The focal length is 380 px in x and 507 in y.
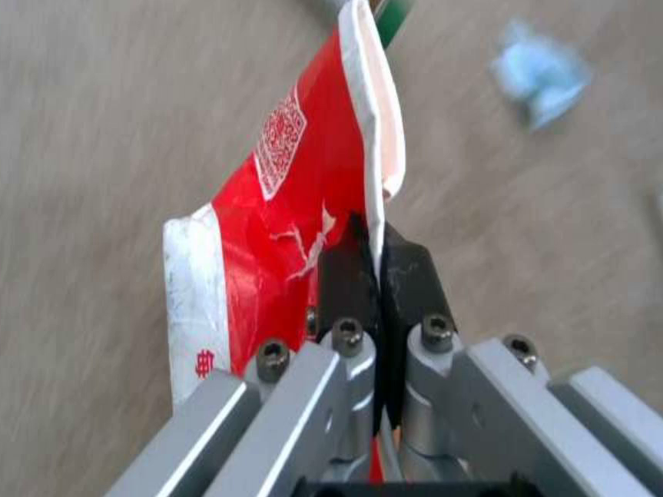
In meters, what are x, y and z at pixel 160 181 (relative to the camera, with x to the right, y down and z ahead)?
(-0.110, -0.032, 0.240)

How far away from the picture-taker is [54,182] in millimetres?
212

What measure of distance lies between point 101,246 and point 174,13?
15.0 centimetres

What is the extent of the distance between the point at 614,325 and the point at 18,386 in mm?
538

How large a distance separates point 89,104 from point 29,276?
88 millimetres

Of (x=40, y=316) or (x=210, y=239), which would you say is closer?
(x=210, y=239)

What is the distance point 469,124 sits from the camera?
41.9cm

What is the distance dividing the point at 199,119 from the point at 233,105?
29 mm

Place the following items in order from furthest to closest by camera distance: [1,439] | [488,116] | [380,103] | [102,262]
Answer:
[488,116], [102,262], [1,439], [380,103]

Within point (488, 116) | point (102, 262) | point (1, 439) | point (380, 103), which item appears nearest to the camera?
point (380, 103)

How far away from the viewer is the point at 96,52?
9.65 inches

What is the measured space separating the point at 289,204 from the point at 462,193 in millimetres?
279

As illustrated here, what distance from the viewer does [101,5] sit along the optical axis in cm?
25.7

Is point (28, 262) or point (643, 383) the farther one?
point (643, 383)

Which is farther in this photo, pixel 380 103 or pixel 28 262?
pixel 28 262

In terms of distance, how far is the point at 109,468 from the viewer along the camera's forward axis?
0.614 ft

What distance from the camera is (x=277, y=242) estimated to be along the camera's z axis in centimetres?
14.5

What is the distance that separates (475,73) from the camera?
1.490 ft

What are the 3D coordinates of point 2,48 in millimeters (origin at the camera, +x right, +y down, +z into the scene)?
(-194, -89, 220)

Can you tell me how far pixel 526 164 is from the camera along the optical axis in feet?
1.473

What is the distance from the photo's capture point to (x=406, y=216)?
0.335 metres

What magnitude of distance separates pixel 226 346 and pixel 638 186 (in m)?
0.603

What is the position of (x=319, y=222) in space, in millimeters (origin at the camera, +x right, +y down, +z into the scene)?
(-5, -7, 141)
